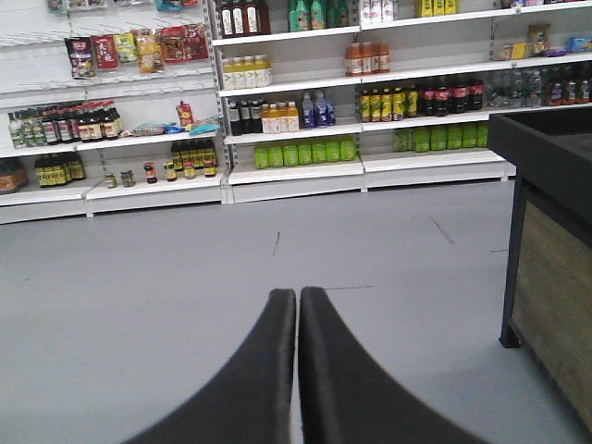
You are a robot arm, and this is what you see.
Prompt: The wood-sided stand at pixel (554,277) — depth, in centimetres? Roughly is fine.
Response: 116 cm

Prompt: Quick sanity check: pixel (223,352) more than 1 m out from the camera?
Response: Yes

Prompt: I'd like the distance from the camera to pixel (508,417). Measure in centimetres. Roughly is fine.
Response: 126 cm

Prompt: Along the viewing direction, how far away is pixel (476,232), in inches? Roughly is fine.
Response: 92 in

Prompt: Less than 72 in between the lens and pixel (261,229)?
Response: No

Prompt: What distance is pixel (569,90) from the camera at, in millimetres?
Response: 2772 mm

